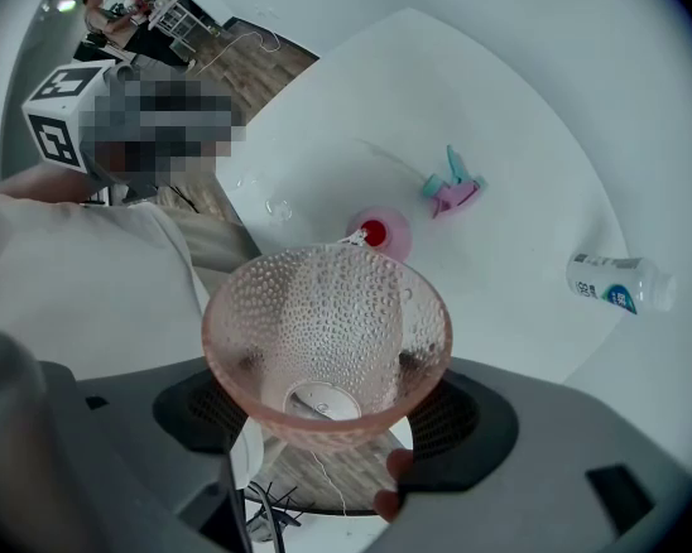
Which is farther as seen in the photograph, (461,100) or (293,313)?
(461,100)

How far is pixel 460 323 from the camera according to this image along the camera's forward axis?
0.911 feet

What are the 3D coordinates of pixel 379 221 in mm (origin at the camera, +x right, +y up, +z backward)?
(26, 42, -143)

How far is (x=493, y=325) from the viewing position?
0.266 metres

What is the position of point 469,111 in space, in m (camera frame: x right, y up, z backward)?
(0.205, 0.257, -0.218)

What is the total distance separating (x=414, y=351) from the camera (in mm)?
78

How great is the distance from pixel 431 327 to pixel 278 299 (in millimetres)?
69

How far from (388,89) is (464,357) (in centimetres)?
46.7

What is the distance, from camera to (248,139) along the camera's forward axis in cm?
30.8

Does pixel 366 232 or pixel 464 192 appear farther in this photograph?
pixel 464 192

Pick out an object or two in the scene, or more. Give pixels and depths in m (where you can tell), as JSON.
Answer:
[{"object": "clear pink dimpled cup", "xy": [326, 335]}, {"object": "small pink container", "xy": [381, 232], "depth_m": 0.145}]

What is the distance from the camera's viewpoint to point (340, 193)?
0.290 m

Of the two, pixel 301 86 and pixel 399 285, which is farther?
pixel 301 86

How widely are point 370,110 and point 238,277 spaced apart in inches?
13.45

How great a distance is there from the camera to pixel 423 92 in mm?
228

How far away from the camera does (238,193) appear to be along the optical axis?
330 millimetres

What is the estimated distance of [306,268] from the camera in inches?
3.51
